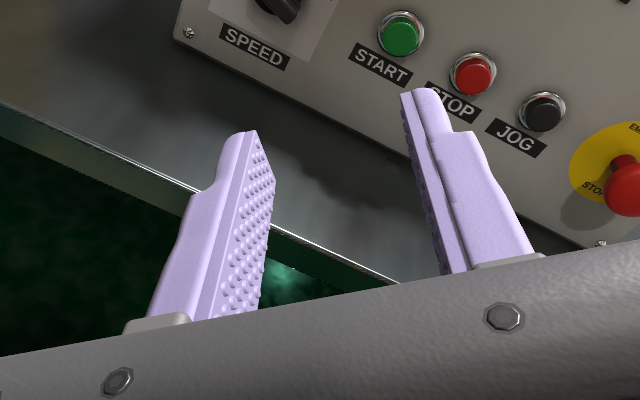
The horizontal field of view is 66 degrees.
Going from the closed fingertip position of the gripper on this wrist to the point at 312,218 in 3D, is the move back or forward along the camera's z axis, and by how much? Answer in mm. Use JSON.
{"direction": "forward", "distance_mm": 140}

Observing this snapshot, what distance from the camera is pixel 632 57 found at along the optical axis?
0.306 meters

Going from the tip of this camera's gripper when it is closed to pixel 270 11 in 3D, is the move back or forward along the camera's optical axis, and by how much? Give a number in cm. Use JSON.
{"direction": "forward", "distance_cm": 16.3}

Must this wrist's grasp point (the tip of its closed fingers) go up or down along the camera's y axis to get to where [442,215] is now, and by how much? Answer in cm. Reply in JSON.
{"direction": "down", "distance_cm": 2.1}

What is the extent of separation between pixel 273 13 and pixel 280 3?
0.077 feet

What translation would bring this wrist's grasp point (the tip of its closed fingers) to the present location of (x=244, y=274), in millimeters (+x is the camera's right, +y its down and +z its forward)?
(-21, 35, -39)

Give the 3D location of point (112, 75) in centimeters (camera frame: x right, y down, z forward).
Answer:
(-12.6, -7.6, 30.1)

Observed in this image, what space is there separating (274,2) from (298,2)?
0.067ft

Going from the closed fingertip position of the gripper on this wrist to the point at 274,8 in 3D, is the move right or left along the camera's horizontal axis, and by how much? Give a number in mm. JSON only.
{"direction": "left", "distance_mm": 31}

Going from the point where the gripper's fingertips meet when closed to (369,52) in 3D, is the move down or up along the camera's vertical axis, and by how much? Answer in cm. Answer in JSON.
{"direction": "up", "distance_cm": 8.0}

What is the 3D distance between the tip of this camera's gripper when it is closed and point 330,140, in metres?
0.207

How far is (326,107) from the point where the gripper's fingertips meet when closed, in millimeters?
215

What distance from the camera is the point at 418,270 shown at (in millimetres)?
301

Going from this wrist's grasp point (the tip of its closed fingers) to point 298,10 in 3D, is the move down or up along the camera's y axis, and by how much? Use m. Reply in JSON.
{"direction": "up", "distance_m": 0.097}

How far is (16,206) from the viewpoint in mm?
1061

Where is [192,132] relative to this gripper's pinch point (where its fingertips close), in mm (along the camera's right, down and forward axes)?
(-81, -22, 145)

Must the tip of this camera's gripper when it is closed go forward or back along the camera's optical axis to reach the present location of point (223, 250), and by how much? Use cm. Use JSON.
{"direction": "back", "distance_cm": 4.6}

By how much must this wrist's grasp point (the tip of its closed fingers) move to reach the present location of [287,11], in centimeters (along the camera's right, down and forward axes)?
(-2.4, -9.4, 14.4)

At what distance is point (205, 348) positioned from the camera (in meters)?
0.067

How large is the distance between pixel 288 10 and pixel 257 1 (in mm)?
30
